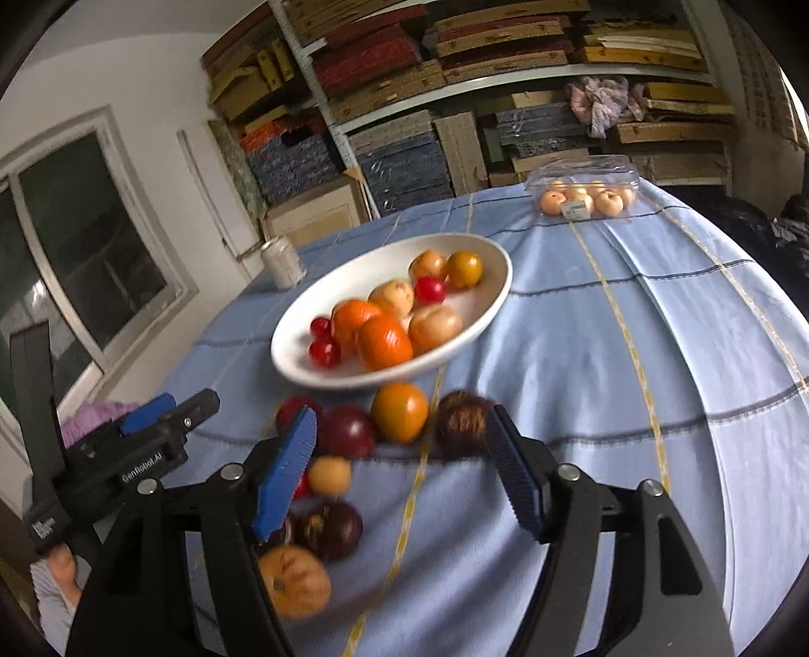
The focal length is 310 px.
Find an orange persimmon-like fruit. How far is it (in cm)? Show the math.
Position in the image: (400, 412)
Edges: (387, 384), (415, 440)
Apparent size = √((415 - 387)² + (440 - 384)²) = 63 px
Physical size ≈ 4.1 cm
Distance from the camera = focal length × physical size / apparent size = 310 × 4.1 / 63 = 20.2 cm
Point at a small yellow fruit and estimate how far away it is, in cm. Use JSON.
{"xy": [329, 475], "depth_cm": 17.9}
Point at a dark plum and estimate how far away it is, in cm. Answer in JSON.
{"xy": [347, 432], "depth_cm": 19.0}
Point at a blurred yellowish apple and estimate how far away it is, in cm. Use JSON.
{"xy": [294, 581], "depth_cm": 11.4}
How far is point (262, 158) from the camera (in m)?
1.435
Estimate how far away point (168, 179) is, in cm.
106.0
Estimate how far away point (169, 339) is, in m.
1.097
